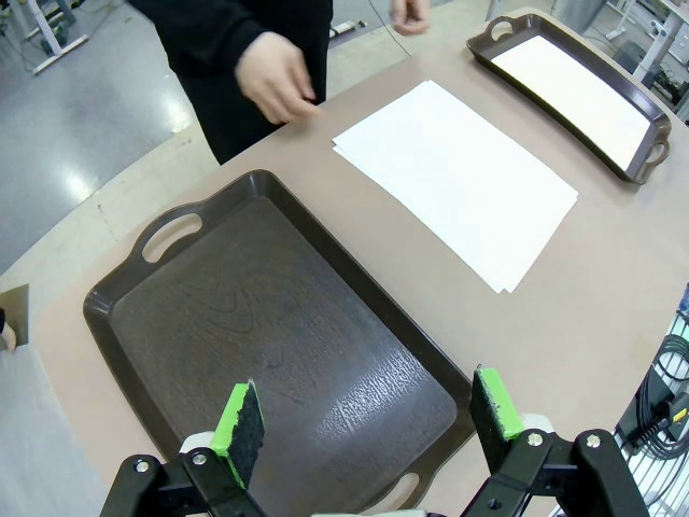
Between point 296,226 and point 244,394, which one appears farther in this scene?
point 296,226

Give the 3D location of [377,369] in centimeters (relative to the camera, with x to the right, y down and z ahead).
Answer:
(4.3, 10.7, 39.3)

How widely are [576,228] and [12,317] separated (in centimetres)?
177.8

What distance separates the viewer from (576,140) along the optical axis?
20.78 inches

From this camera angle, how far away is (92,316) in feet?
1.271

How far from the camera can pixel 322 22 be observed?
589 mm

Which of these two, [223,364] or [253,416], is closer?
[253,416]

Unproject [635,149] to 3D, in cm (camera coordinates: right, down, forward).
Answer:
(52.6, -20.6, 52.0)

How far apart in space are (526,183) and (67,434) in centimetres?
152.6

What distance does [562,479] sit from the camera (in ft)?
0.271

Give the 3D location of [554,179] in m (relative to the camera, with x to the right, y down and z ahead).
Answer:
(0.320, -0.128, 0.501)

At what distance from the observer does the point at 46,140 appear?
1.532m

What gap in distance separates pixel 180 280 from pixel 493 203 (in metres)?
0.401

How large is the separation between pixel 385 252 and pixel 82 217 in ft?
4.746

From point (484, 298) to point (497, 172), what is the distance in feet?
0.610

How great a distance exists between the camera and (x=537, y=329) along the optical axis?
16.57 inches

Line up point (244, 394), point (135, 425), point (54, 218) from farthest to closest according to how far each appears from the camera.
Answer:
point (54, 218) > point (135, 425) > point (244, 394)

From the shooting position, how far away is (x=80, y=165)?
1.477 meters

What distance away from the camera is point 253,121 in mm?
695

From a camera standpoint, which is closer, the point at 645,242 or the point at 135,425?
the point at 135,425

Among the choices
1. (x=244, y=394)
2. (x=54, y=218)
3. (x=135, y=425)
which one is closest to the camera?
(x=244, y=394)

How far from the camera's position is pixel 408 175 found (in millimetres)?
493

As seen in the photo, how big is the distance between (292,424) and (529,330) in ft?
0.950
